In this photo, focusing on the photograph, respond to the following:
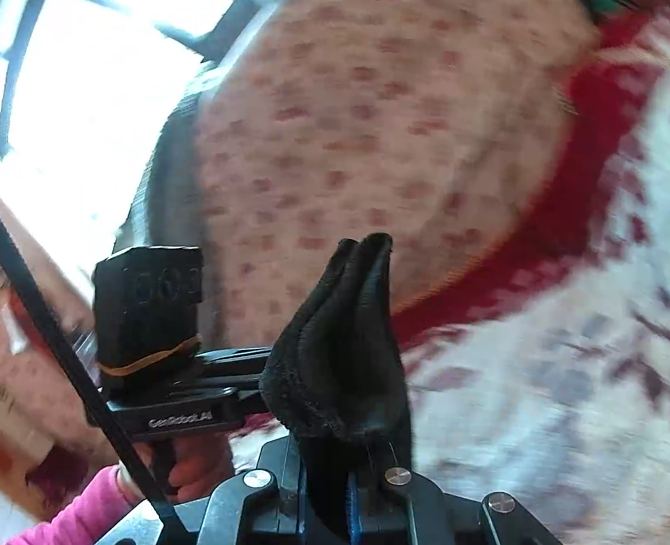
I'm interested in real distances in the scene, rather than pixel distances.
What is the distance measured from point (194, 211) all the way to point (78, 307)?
0.891 metres

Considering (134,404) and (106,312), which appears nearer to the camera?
(134,404)

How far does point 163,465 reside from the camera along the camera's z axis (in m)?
0.168

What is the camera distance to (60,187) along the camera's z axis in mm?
1231

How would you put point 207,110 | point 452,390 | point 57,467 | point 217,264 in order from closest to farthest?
point 452,390 → point 207,110 → point 217,264 → point 57,467

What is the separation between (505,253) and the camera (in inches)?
14.24

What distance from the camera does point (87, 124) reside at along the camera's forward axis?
1235mm

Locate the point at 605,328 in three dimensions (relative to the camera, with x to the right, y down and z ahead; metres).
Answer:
(0.195, 0.029, 0.179)

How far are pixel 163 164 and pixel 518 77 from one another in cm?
67.0

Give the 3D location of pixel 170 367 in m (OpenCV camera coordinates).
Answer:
(-0.103, 0.056, 0.185)

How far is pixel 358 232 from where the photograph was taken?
1.599 feet

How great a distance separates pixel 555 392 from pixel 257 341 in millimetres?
561

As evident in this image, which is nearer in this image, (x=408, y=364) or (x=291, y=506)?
(x=291, y=506)

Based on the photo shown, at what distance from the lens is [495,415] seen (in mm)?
203

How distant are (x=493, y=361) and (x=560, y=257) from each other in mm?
138

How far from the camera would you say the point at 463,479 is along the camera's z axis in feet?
0.589

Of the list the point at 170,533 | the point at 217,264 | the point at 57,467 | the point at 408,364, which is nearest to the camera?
the point at 170,533

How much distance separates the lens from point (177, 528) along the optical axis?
5.1 centimetres

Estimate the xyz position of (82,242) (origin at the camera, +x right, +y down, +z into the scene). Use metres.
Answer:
(-1.178, -0.195, 1.250)

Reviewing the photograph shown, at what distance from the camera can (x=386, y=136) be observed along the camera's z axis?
46.0 cm

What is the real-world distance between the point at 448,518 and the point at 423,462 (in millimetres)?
184

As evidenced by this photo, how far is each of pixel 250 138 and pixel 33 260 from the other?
1319 mm

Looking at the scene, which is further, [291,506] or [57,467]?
[57,467]
